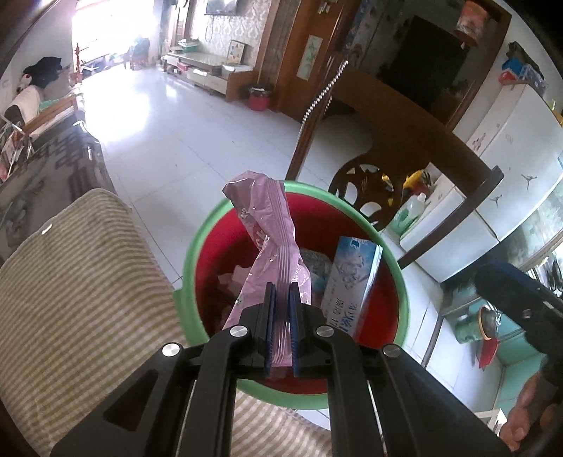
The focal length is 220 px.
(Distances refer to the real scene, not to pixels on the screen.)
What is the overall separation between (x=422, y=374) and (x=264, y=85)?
8.156 feet

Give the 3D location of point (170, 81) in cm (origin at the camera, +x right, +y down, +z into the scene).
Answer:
(-159.0, -224.7, 221.4)

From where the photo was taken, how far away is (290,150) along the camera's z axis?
1.669 metres

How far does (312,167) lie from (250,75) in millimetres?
1362

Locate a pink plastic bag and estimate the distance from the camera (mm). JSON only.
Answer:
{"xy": [267, 225], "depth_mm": 132}

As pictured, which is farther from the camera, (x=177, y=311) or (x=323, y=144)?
(x=323, y=144)

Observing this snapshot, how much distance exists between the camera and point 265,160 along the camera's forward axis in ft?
5.018

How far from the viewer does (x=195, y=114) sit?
174.7 cm

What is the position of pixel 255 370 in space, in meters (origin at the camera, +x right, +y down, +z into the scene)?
(-0.009, 0.047, 0.065)

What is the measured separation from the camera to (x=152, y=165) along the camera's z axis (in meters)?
1.268

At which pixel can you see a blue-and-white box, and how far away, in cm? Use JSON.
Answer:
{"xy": [352, 278], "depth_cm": 22.4}

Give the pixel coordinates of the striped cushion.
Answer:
(81, 281)

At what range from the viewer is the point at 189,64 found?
1.991 meters

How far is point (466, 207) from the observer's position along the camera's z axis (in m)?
0.298

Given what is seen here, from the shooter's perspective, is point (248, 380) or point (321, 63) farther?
point (321, 63)

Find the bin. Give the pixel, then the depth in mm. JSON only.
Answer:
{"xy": [401, 292], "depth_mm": 219}

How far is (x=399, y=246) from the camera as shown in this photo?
1370 millimetres

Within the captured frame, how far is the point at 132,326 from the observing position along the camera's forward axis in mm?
174

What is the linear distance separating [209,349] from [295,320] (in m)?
0.036

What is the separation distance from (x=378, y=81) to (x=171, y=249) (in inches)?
41.89

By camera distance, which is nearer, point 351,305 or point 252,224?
point 252,224
